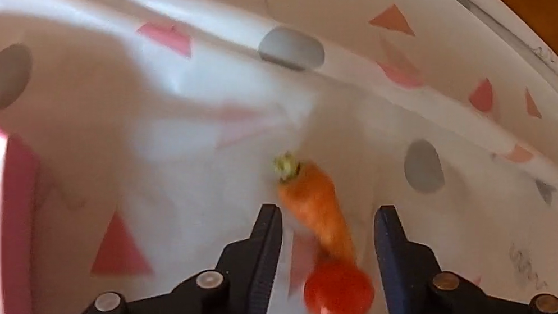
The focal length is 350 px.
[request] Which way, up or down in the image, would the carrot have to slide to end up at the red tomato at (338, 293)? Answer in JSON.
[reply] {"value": "down"}
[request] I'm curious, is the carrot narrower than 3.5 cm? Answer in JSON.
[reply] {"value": true}
